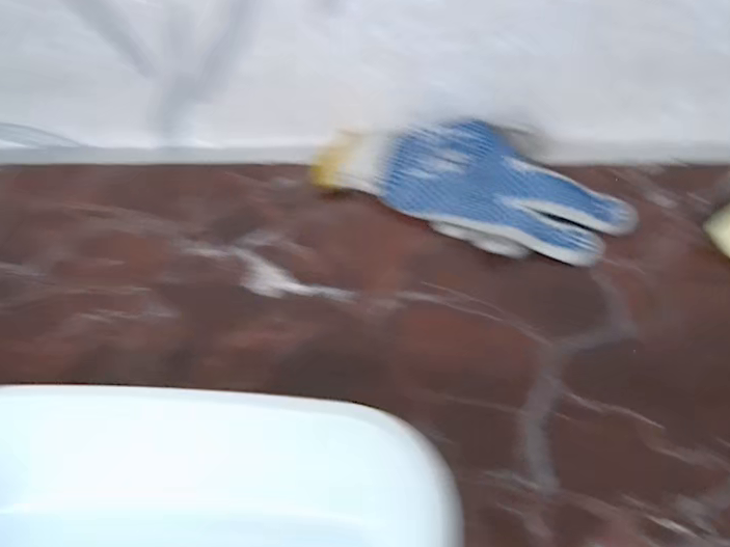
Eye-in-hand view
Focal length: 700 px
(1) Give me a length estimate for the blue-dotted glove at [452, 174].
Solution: 19 cm
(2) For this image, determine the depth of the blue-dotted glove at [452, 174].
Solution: 47 cm
